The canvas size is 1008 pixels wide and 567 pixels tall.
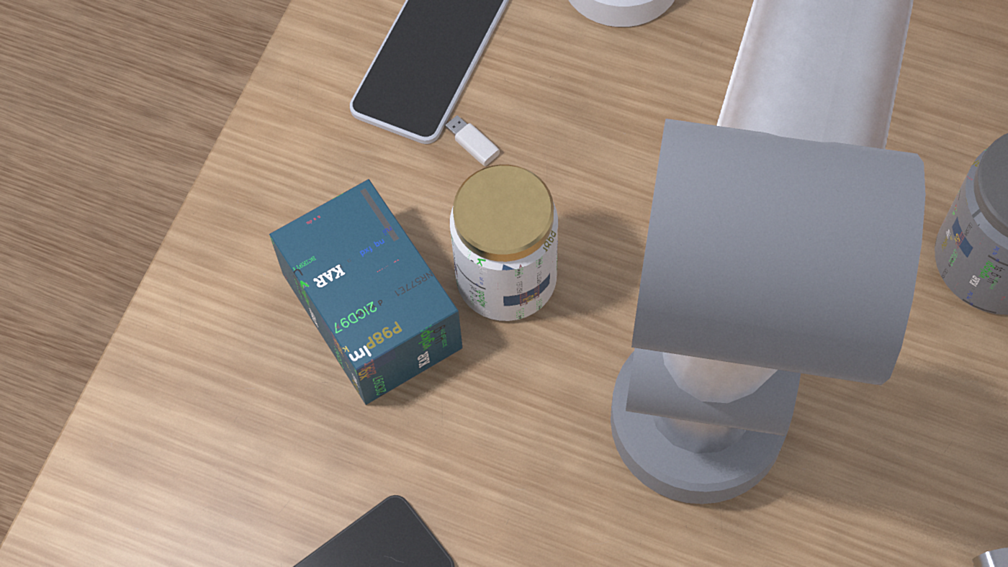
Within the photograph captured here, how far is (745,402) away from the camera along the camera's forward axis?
948 mm

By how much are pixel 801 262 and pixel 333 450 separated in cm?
57.4

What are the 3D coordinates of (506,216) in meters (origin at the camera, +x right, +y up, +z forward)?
(0.002, 0.043, 1.047)

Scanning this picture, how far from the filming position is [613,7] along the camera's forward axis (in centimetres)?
120.7

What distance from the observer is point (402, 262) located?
3.549 ft

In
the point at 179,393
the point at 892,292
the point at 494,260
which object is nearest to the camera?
the point at 892,292

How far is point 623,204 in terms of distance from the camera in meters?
1.171

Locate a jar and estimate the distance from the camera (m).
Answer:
(505, 242), 1.039 m

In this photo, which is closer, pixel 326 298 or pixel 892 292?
pixel 892 292

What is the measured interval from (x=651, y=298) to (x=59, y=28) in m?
1.839

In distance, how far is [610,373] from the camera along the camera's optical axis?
1.117 meters

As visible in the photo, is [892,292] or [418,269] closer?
[892,292]

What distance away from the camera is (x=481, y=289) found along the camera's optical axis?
1089 millimetres

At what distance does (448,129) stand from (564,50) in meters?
0.110

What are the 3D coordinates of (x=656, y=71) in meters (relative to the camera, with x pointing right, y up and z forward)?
(0.114, 0.158, 1.216)

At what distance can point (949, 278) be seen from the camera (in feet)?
3.689

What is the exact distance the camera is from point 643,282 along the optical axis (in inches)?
23.27

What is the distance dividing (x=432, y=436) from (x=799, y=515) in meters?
0.249
